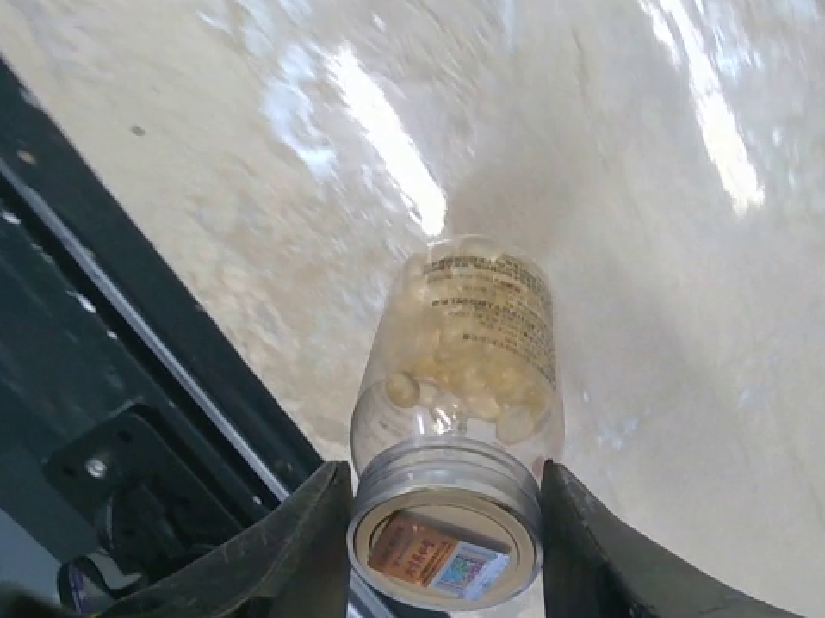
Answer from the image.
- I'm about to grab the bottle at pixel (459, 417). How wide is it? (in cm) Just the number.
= 5.0
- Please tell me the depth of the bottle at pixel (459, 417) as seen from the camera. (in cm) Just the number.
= 14.3
